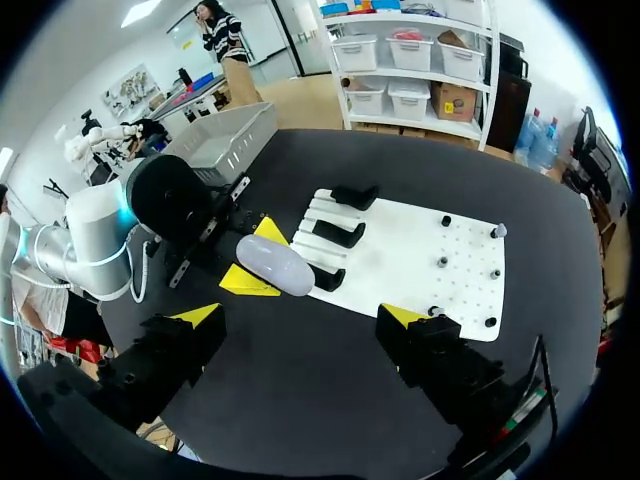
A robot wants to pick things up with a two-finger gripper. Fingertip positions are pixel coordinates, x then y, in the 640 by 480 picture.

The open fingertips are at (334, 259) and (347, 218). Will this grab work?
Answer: Yes

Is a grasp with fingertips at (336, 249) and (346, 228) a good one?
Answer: Yes

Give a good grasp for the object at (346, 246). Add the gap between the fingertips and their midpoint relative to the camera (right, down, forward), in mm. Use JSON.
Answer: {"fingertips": [[334, 252], [345, 224]], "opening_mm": 42, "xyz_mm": [41, 6, 263]}

